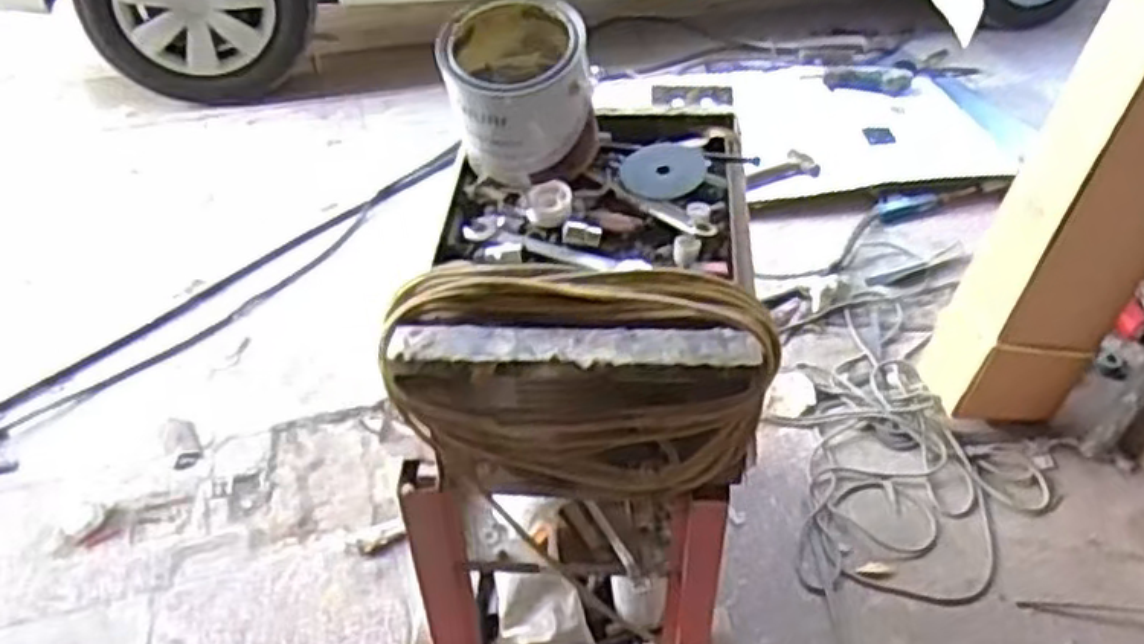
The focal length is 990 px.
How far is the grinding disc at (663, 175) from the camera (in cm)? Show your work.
Opposite edges: (617, 171), (708, 171)
Real size: about 10.2 cm
Size in the image = 708 - 617 = 91 px
Depth = focal length * real size / size in the image = 990 * 10.2 / 91 = 111.0 cm
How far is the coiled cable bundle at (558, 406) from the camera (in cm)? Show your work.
Opposite edges: (379, 357), (777, 372)
Real size: about 40.7 cm
Size in the image = sqrt((777 - 379)^2 + (372 - 357)^2) = 398 px
Depth = focal length * real size / size in the image = 990 * 40.7 / 398 = 101.2 cm
